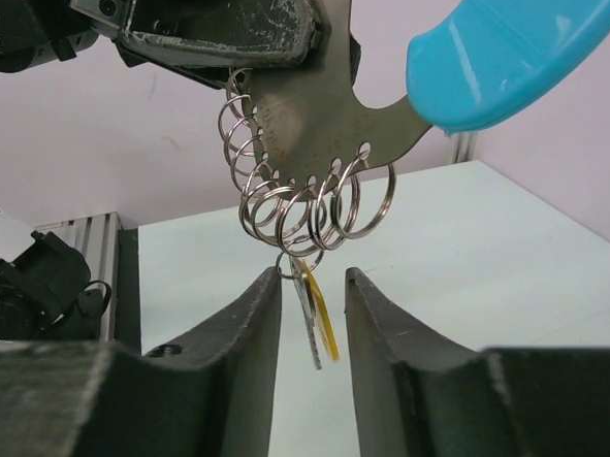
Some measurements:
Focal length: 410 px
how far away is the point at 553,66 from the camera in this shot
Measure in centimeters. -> 6.4
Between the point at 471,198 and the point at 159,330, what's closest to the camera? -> point at 159,330
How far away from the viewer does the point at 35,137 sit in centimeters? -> 61.9
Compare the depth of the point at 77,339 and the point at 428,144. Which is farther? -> point at 428,144
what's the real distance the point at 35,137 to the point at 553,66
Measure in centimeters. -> 72.3
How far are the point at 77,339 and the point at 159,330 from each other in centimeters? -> 8.9
